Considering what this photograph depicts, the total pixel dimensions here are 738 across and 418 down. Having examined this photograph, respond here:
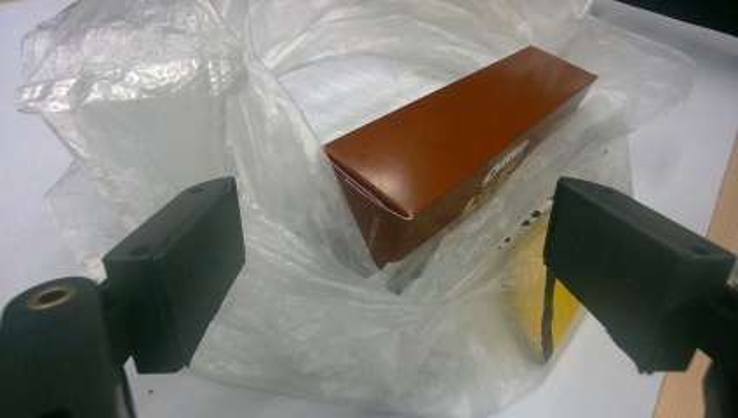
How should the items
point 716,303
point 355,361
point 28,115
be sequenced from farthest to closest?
point 28,115 > point 355,361 > point 716,303

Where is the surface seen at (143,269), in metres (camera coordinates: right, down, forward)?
(-0.038, 0.010, 0.063)

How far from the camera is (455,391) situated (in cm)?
14.3

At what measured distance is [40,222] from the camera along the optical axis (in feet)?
0.575

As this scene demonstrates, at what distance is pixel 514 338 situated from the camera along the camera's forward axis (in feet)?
0.522

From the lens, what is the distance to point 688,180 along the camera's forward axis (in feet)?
0.861

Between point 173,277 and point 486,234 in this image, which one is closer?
point 173,277

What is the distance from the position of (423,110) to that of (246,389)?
139mm

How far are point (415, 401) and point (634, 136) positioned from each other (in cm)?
27.9

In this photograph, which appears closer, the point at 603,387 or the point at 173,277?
the point at 173,277

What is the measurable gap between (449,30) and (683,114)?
221 millimetres

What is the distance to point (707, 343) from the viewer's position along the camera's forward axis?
64mm

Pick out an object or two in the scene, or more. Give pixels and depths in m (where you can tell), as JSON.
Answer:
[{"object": "brown box", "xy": [453, 148], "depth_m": 0.161}, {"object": "crumpled bag", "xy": [131, 105]}]

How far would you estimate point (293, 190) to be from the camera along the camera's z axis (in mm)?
144

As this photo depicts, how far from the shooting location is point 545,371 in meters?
0.155

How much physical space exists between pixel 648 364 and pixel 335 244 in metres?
0.099

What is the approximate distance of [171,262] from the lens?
0.220 ft

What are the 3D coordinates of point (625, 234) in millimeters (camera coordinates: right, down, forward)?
(52, 5, 76)
